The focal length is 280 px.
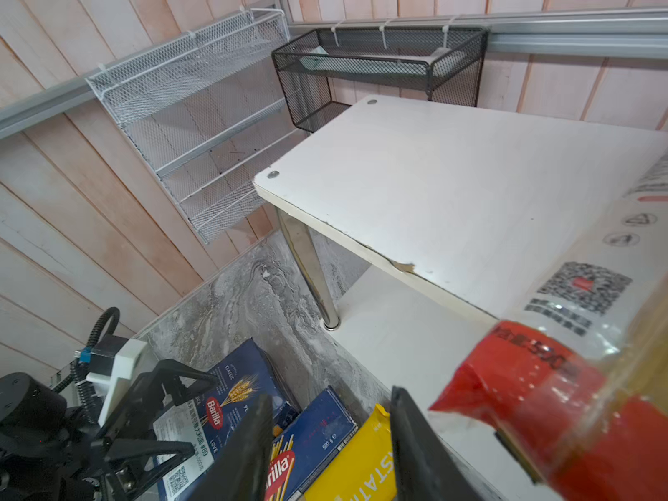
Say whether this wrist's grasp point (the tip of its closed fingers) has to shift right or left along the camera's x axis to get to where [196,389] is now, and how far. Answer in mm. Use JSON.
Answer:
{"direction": "left", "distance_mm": 194}

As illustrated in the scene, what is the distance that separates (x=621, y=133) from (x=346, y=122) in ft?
0.78

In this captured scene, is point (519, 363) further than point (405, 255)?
No

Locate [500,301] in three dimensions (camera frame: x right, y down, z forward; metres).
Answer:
(0.087, 0.025, 0.150)

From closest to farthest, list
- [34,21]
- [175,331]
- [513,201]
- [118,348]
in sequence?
[513,201] < [118,348] < [34,21] < [175,331]

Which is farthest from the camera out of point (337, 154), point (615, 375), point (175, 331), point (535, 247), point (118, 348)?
point (175, 331)

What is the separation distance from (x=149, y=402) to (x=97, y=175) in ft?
1.39

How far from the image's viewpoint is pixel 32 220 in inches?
19.47

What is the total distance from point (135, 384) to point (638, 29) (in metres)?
0.63

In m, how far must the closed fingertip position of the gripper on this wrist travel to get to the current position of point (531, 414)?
0.07

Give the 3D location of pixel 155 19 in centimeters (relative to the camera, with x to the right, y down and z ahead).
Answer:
(-31.8, -38.8, 48.5)

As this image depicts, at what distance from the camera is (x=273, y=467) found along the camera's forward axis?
0.39m

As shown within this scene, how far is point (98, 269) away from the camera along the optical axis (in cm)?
59.7

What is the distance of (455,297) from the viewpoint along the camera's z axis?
158 millimetres

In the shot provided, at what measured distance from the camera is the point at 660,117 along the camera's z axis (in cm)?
30.8

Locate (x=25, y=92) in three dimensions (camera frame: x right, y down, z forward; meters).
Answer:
(-0.487, -0.235, 0.423)

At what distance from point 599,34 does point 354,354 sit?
0.45 meters

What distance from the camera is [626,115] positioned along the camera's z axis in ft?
1.07

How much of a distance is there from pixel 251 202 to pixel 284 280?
0.19m

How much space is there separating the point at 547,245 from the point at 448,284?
6.3 centimetres

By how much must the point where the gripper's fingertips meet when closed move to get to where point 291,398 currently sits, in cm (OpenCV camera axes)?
(-6.7, 17.7, 36.6)

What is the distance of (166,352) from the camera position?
0.60 meters

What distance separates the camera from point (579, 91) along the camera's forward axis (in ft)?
1.13

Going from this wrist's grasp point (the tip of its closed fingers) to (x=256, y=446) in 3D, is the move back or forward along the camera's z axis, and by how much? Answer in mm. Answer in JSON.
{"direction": "back", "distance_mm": 26}

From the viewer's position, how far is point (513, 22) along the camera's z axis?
315 mm

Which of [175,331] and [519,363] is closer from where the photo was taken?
[519,363]

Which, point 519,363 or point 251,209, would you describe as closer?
point 519,363
